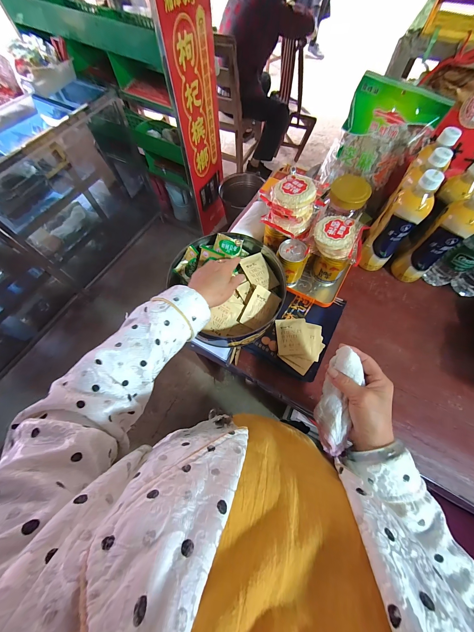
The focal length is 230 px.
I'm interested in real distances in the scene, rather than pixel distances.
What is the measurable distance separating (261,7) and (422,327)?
161.3cm

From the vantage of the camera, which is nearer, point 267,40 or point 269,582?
point 269,582

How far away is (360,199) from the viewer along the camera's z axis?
414 mm

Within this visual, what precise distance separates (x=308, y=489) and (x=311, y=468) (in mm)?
34

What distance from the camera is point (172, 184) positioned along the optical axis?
132.1cm

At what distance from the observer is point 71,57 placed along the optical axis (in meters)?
0.910

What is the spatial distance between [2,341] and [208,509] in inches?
62.01

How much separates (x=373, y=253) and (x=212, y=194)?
1089 millimetres

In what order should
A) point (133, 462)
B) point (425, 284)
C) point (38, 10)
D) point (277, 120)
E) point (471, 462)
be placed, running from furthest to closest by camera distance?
point (277, 120)
point (38, 10)
point (425, 284)
point (471, 462)
point (133, 462)

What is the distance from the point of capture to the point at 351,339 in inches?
17.95

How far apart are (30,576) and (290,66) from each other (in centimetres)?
196.8

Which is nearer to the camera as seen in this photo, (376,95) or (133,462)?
(133,462)

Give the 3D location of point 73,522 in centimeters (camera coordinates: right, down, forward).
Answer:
(-10.0, 12.7, 14.2)

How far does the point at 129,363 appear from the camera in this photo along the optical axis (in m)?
0.277

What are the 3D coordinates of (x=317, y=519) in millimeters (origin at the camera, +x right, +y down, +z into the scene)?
(61, 155, 176)

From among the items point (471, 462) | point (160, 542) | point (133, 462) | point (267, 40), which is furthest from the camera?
point (267, 40)

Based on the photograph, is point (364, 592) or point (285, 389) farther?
point (285, 389)

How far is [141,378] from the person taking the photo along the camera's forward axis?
0.288 m

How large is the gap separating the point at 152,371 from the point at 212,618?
0.216 meters

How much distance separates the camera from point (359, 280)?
51.1cm

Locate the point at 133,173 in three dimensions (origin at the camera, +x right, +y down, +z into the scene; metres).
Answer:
(-0.637, -0.879, 1.421)

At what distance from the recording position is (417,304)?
475 millimetres

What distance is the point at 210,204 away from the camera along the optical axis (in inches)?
53.52
